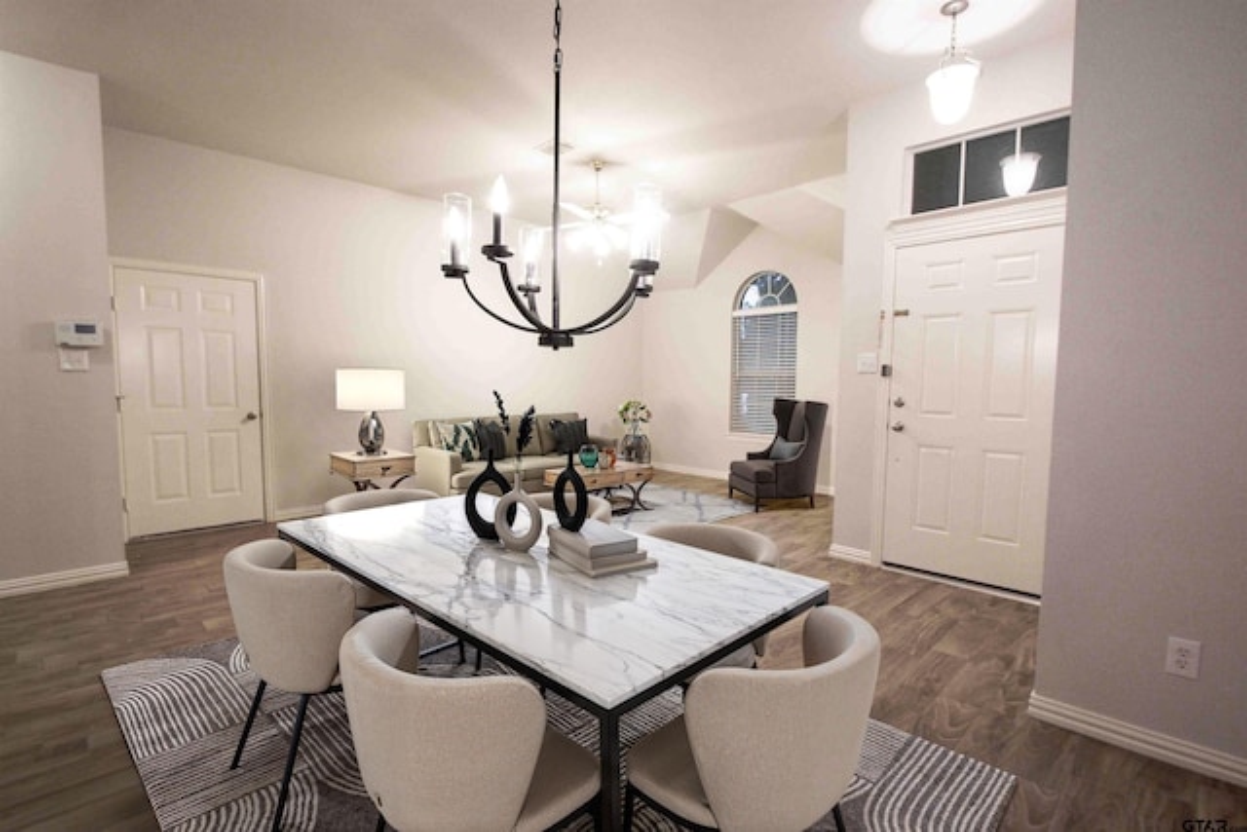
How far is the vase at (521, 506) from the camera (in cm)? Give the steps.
Opposite edges: (518, 485), (518, 552)
Physical size ~ 20.5 cm
Size in pixels = 552 - 485 = 67 px
Focal length ~ 600 px
Depth = focal length * physical size / size in pixels = 600 * 20.5 / 67 = 183.6 cm
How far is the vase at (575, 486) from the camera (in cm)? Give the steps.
Opposite edges: (571, 450), (571, 532)
Physical size ~ 24.6 cm
Size in pixels = 532 - 450 = 82 px
Depth = focal length * physical size / size in pixels = 600 * 24.6 / 82 = 180.0 cm
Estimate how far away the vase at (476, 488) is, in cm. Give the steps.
Opposite edges: (489, 450), (489, 541)
Physical size ~ 29.8 cm
Size in pixels = 541 - 450 = 91 px
Depth = focal length * physical size / size in pixels = 600 * 29.8 / 91 = 196.5 cm
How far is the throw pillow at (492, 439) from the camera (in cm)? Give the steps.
Opposite edges: (485, 418), (496, 461)
Physical size ~ 40.8 cm
Size in pixels = sqrt((496 - 485)**2 + (461 - 418)**2) = 44 px
Depth = focal length * physical size / size in pixels = 600 * 40.8 / 44 = 556.4 cm
